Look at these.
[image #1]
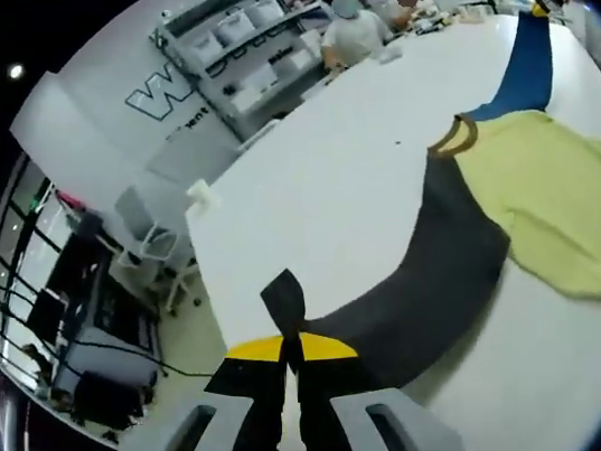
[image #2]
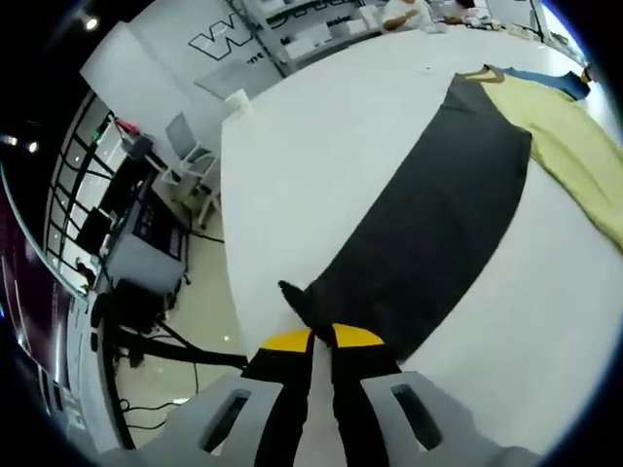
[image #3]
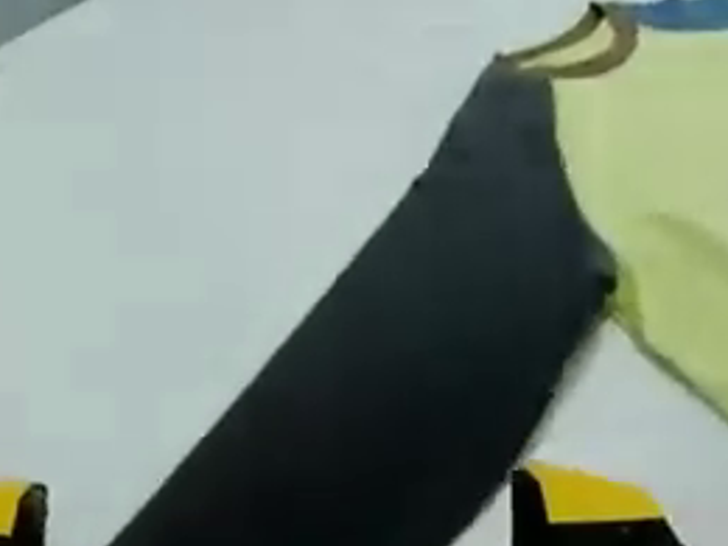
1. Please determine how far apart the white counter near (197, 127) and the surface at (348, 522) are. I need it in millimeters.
321
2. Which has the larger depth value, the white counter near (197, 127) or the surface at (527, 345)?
white counter near (197, 127)
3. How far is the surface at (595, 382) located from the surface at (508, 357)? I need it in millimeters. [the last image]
40
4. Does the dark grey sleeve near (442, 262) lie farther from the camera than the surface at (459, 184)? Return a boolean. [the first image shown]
false
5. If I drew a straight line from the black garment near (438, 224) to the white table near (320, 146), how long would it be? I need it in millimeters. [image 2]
188
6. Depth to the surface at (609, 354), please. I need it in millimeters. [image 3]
242
